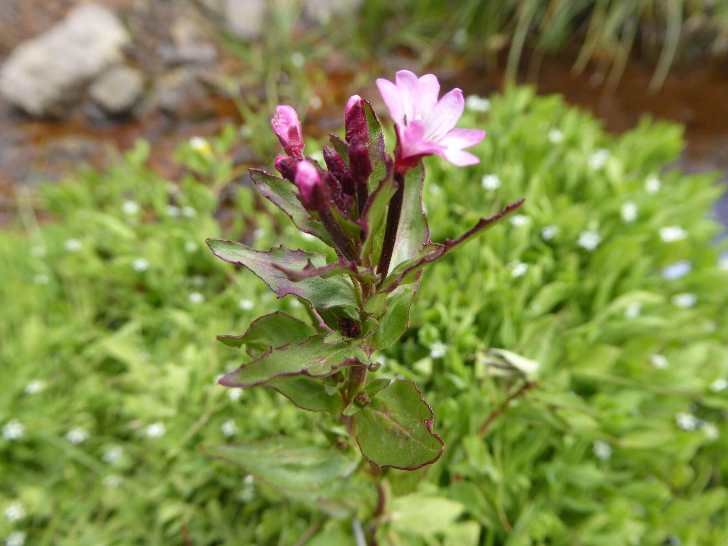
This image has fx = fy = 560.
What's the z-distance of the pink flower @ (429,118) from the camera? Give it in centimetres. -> About 9.9 cm
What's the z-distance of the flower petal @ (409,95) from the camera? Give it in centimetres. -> About 9.6 cm
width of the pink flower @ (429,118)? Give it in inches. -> About 0.8 in
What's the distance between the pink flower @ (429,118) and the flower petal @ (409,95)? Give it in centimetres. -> About 0.6 cm
